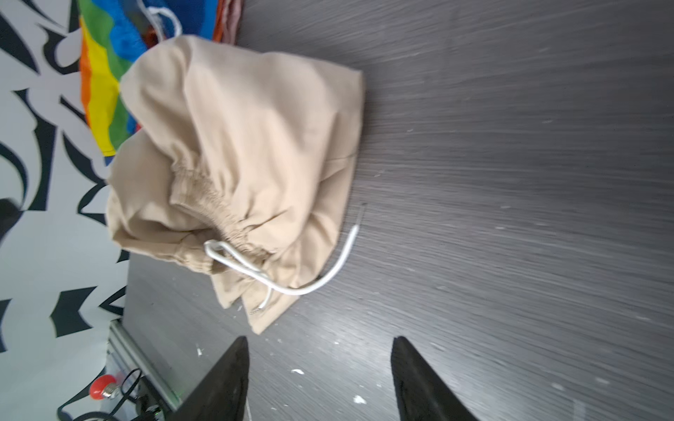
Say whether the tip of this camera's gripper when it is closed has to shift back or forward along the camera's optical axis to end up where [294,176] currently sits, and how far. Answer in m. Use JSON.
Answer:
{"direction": "forward", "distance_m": 0.110}

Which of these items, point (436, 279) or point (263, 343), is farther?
point (263, 343)

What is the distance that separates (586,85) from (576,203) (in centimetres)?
6.9

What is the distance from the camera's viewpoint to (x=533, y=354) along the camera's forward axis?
0.155 metres

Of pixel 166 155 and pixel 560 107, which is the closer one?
pixel 560 107

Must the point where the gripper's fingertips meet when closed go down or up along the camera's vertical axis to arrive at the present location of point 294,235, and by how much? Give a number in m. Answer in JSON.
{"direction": "up", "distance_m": 0.028}

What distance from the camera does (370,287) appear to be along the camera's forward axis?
8.64 inches

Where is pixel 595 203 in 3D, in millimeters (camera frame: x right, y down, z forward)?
(163, -5, 142)

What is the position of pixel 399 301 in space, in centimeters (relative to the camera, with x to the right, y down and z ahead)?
(6.5, 7.3, 20.4)

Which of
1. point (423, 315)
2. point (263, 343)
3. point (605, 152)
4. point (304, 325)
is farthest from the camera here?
point (263, 343)

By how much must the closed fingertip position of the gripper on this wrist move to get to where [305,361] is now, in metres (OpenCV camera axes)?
(-0.020, 0.104, 0.164)

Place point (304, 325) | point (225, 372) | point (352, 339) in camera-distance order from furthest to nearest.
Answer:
point (304, 325) > point (352, 339) > point (225, 372)

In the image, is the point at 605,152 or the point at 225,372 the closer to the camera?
the point at 225,372

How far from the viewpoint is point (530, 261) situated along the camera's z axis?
158 millimetres

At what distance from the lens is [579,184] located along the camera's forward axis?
146mm

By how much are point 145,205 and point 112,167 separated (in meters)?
0.039

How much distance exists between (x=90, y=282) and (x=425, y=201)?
0.739 metres

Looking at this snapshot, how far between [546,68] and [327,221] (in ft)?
0.648

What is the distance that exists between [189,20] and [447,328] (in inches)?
18.19

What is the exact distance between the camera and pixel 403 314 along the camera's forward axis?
20.2cm

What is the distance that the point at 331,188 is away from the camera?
246 millimetres

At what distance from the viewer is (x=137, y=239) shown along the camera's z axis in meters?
0.225

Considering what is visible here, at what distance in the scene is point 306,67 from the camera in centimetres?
19.8

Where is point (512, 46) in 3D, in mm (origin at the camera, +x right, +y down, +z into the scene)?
(133, -110, 168)

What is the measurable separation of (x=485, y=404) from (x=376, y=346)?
0.084 meters

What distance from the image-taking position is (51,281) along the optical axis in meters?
0.498

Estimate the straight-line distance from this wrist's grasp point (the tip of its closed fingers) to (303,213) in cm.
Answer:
13.2
